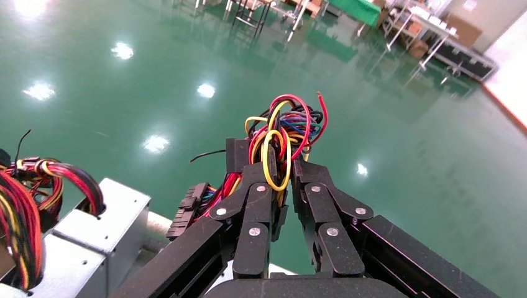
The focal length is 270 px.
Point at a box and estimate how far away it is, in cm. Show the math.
Location: (469, 32)
Edges: (447, 23), (476, 40)
Span in pixels = √((476 - 447)² + (40 - 23)²) = 34 px
Real span ≈ 62.8 cm
Distance = focal length · real span / span in pixels = 270 · 62.8 / 34 = 498.7 cm
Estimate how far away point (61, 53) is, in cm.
183.5
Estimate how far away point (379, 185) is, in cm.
204.3
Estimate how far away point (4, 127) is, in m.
1.32
